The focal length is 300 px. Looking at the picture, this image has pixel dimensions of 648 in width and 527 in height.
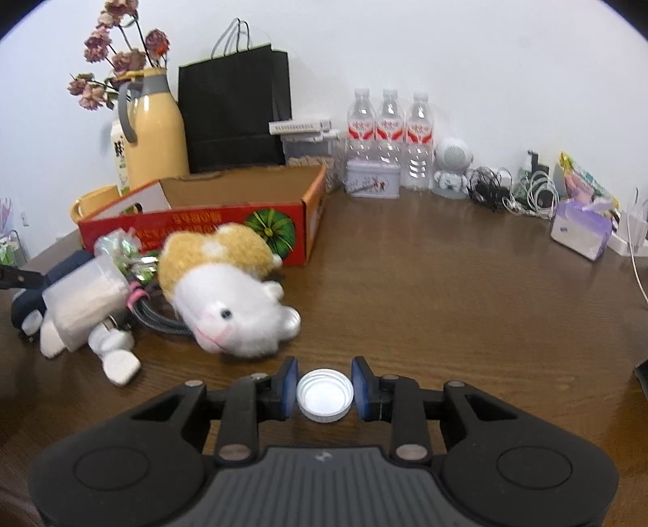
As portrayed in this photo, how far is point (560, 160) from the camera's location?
1.657 ft

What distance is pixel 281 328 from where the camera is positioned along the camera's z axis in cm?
19.6

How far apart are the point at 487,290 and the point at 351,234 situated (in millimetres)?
190

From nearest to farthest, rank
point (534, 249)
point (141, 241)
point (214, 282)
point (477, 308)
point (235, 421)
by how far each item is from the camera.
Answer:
point (235, 421)
point (214, 282)
point (477, 308)
point (141, 241)
point (534, 249)

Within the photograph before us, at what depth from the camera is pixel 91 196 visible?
44.9cm

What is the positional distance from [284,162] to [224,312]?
503mm

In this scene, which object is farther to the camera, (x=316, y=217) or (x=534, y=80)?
(x=534, y=80)

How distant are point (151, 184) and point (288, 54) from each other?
42.8 centimetres

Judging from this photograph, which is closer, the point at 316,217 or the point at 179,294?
the point at 179,294

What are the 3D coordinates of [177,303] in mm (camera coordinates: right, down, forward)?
(-104, 8, 195)

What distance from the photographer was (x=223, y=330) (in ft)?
0.547

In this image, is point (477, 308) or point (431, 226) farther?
point (431, 226)

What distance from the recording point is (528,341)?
21.0 cm

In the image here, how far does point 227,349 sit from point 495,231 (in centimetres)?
43.7

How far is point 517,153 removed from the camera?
0.549m

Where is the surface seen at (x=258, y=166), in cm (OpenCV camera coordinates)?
(-14.0, -26.7, 58.7)

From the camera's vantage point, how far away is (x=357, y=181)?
1.801ft

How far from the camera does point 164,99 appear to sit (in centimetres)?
44.5

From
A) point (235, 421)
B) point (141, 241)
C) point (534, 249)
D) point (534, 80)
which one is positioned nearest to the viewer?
point (235, 421)

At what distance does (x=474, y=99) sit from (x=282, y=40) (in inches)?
18.05

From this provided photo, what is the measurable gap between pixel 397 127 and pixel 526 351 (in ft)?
1.718

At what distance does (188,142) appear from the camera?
23.09 inches

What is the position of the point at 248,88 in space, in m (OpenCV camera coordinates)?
(-0.154, -0.416, 0.498)
